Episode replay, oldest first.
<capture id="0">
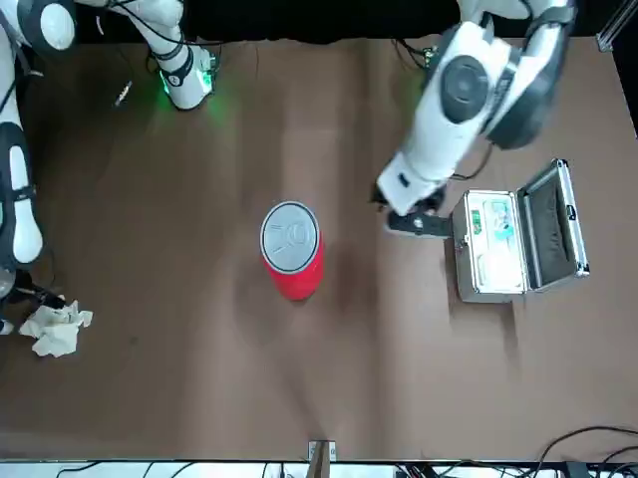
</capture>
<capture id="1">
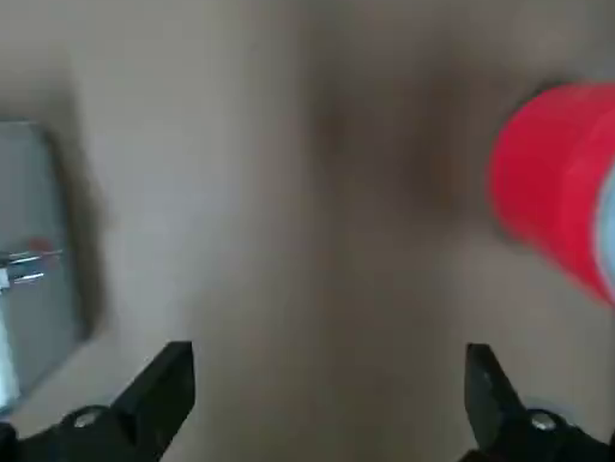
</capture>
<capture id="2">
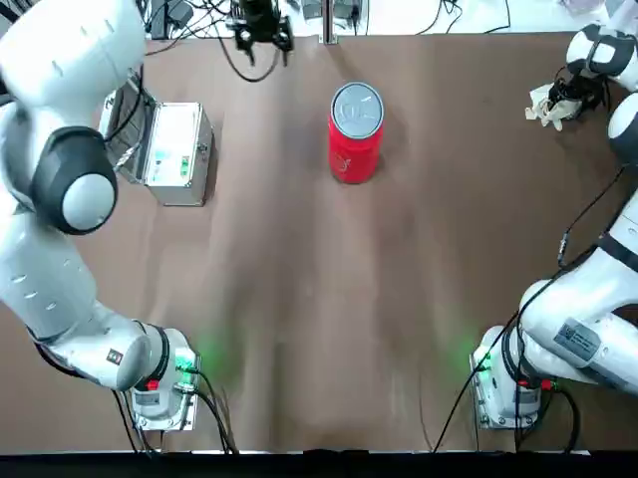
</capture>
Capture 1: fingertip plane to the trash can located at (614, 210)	0.15 m
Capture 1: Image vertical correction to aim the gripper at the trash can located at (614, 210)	Up
